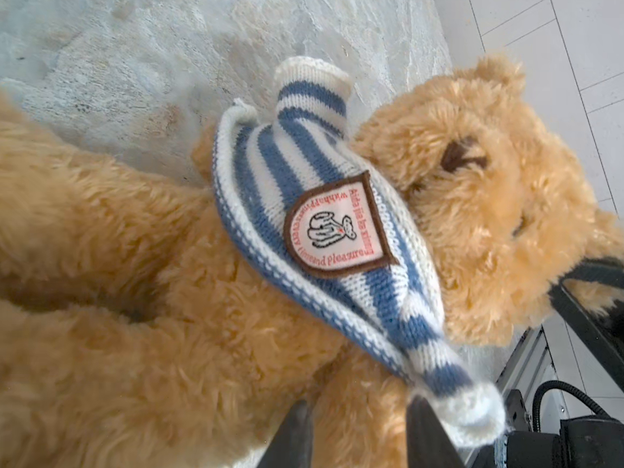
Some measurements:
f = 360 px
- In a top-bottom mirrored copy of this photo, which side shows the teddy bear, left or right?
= left
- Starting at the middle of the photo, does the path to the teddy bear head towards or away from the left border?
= towards
